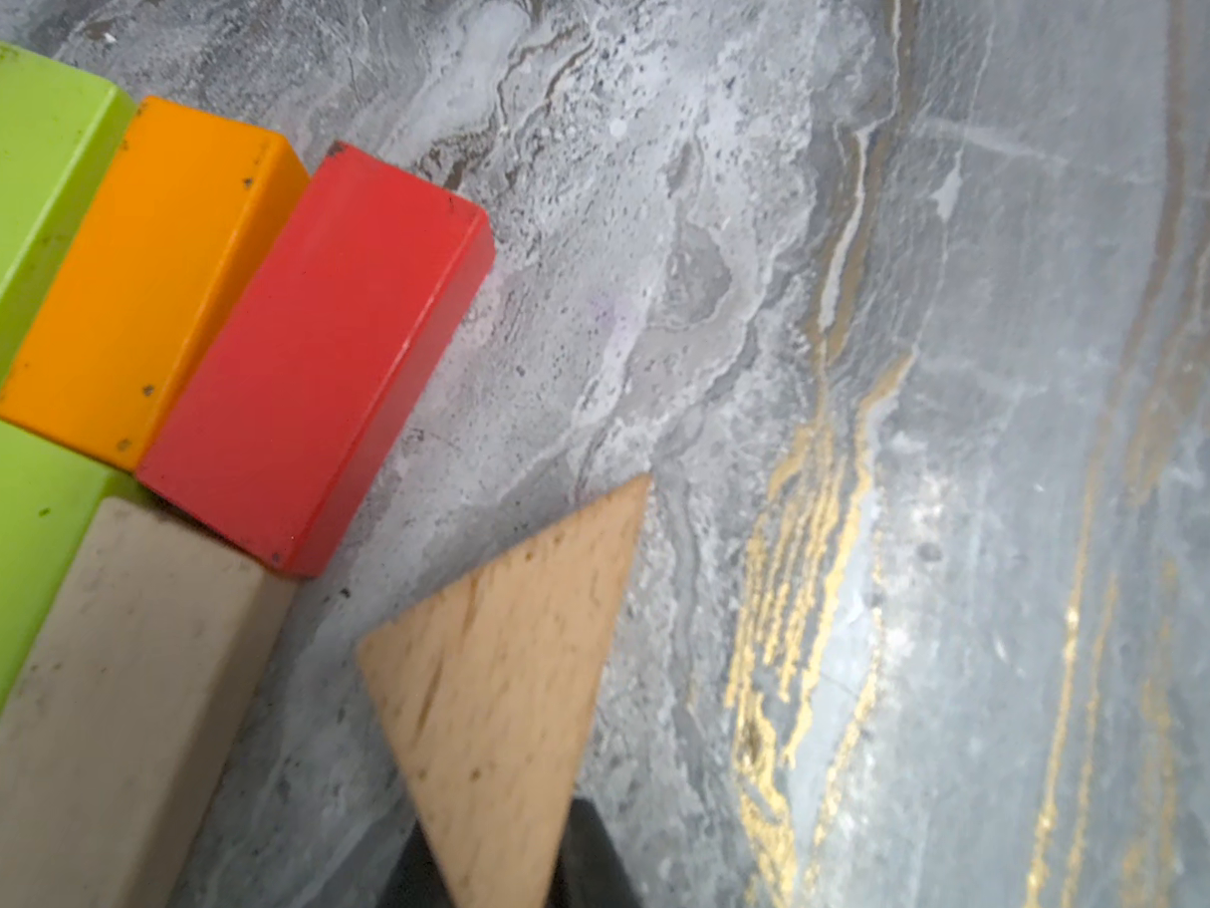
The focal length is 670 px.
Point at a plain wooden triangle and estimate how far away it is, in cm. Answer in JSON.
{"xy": [501, 684], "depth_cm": 8.6}
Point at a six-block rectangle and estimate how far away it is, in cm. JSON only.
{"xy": [35, 477], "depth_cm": 10.0}
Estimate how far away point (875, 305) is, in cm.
10.8
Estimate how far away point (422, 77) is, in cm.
12.5
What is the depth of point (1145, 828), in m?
0.089
